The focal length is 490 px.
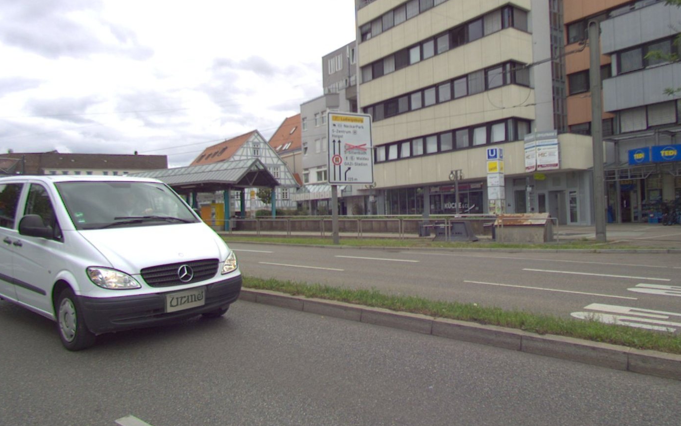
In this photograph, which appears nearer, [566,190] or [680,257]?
[680,257]

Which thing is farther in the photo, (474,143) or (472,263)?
(474,143)

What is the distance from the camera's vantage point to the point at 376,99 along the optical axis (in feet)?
146

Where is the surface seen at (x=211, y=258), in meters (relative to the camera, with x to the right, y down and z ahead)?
(-1.69, 0.58, 6.57)

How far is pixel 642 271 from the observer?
11442mm

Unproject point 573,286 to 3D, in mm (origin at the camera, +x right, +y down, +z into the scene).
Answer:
(4222, 1298, 8793)

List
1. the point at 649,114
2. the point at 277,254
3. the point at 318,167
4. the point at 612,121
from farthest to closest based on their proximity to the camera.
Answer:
1. the point at 318,167
2. the point at 612,121
3. the point at 649,114
4. the point at 277,254

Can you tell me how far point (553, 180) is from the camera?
107ft

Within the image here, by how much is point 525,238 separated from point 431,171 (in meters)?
20.8

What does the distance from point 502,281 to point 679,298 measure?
288cm

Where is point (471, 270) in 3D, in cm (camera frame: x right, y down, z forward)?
(314, 134, 1172)

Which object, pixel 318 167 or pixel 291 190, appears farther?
pixel 291 190

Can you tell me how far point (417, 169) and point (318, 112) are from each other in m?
18.4

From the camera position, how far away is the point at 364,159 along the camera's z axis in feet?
68.5

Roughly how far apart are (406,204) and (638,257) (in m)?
30.7

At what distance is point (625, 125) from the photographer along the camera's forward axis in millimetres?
30961

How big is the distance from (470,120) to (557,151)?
25.2ft

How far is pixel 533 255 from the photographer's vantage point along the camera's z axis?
15.9 meters

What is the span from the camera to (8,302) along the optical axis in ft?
26.4

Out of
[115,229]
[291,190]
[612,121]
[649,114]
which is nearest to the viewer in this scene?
[115,229]

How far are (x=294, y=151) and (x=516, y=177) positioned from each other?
1594 inches

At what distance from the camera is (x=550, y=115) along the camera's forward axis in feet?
115

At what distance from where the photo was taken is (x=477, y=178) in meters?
35.1
